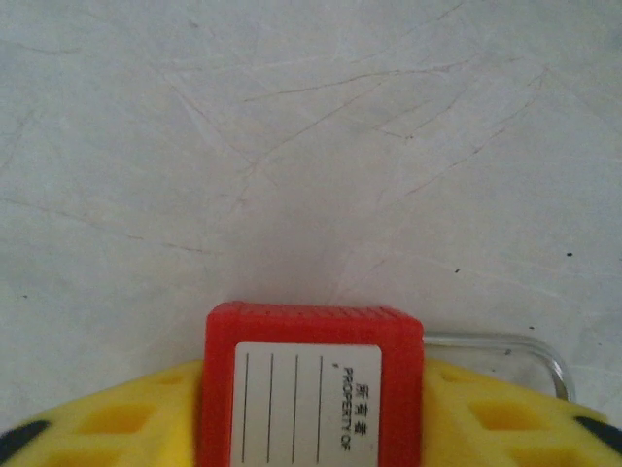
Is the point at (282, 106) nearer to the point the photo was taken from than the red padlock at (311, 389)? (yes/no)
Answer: no
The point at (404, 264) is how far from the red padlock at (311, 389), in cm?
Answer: approximately 4.3 centimeters
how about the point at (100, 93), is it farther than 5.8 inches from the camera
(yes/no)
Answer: no
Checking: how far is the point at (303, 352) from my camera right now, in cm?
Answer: approximately 7.3 centimeters
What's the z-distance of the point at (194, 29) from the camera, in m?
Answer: approximately 0.098 meters
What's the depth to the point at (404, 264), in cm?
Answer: approximately 9.9 centimeters
